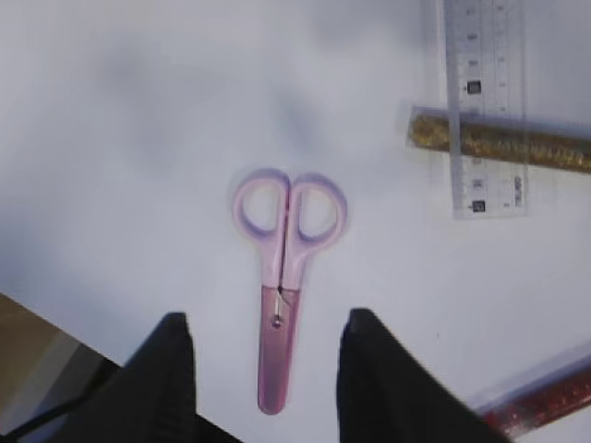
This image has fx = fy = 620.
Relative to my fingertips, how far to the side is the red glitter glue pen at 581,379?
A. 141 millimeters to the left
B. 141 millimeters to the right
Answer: B. 141 millimeters to the right
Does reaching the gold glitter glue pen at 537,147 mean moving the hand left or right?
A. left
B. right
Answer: B. right
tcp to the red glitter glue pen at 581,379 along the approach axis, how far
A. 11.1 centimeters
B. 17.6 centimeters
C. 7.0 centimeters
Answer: A. 11.1 centimeters
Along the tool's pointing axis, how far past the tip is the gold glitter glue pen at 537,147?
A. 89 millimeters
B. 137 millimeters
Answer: B. 137 millimeters
